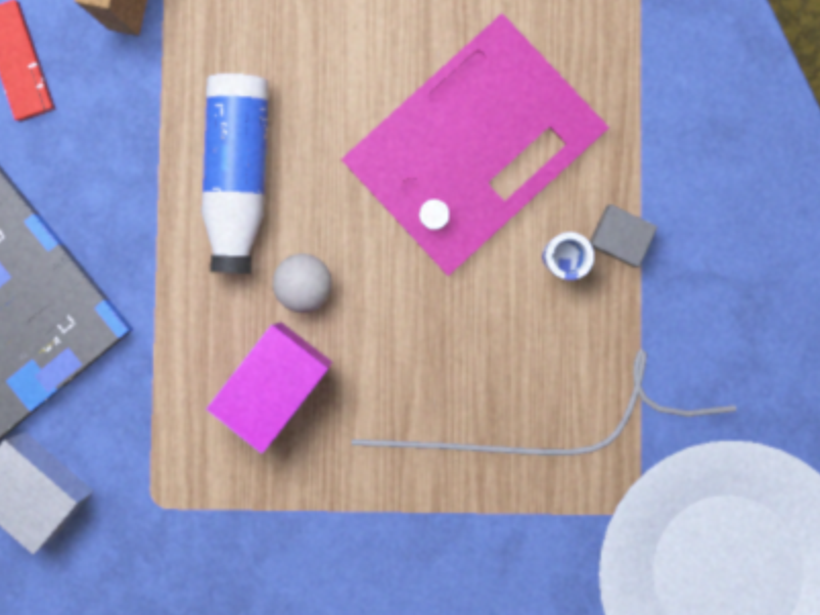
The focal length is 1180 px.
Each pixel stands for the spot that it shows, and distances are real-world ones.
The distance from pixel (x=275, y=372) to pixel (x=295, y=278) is 2.8 inches.
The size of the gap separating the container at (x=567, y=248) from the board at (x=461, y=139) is 1.3 inches.
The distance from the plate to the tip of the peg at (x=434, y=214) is 0.6 inches.
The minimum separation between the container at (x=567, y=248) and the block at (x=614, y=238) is 0.2 inches.
